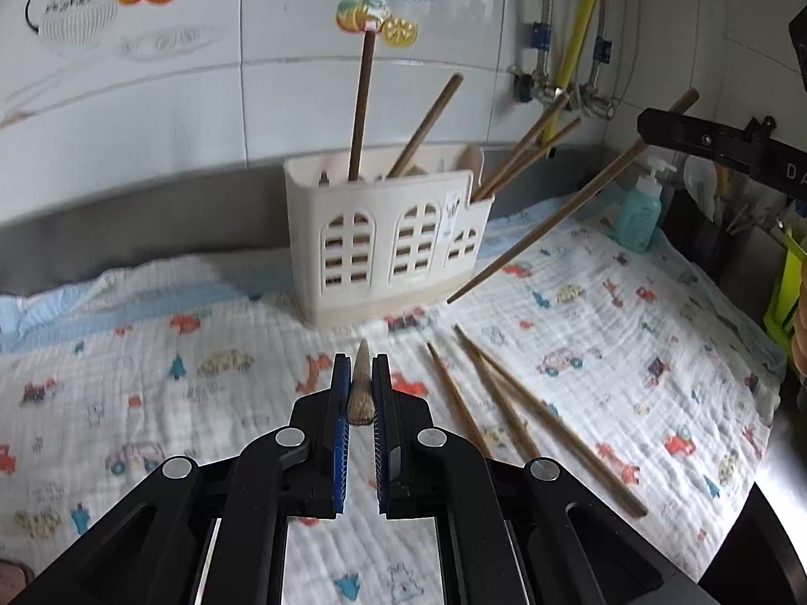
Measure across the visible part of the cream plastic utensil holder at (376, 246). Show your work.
Physical size ≈ 15.6 cm
Opposite edges: (383, 148), (401, 311)
Apparent size = sqrt((401 - 383)^2 + (311 - 148)^2) = 164 px
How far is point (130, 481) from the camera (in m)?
0.19
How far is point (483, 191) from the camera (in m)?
0.33
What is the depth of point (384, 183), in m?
0.27
